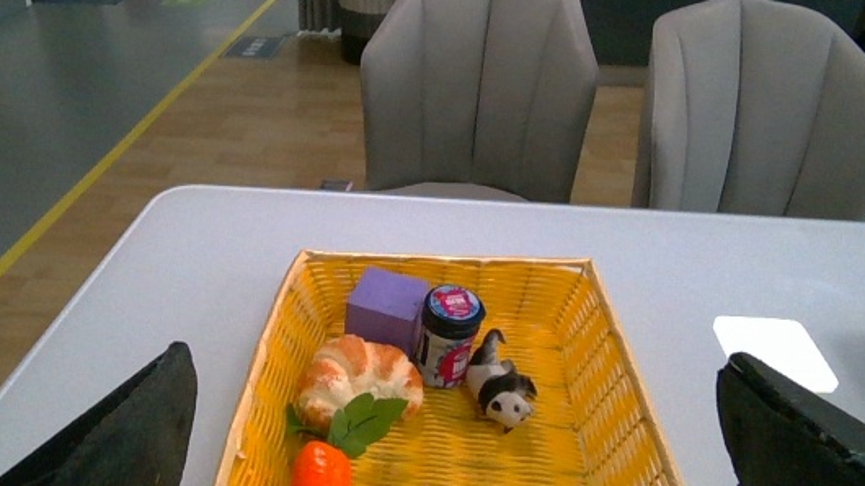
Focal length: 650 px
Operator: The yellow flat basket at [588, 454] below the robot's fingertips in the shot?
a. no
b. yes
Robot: b. yes
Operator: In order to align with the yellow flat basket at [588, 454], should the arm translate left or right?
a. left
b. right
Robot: b. right
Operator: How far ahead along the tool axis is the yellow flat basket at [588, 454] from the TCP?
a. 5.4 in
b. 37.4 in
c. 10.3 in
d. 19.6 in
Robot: c. 10.3 in
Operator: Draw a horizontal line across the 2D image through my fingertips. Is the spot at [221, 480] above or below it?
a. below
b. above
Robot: a. below
